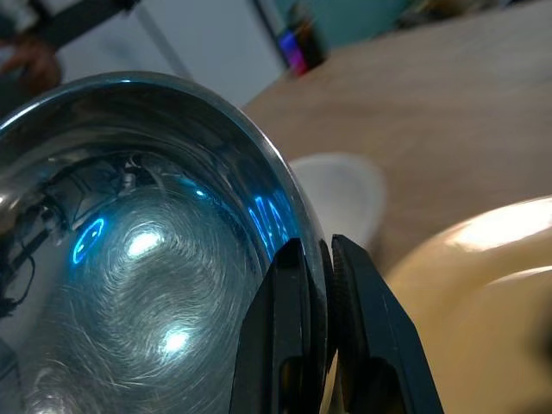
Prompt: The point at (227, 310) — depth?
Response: Roughly 125 mm.

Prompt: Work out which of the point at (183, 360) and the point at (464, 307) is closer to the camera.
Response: the point at (183, 360)

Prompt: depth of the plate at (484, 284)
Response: 191 mm.

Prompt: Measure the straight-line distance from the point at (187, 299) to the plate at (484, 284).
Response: Somewhere around 158 mm.

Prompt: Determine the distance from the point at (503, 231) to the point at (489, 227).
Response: Just about 7 mm.

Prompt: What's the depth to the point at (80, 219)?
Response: I'd say 154 mm.

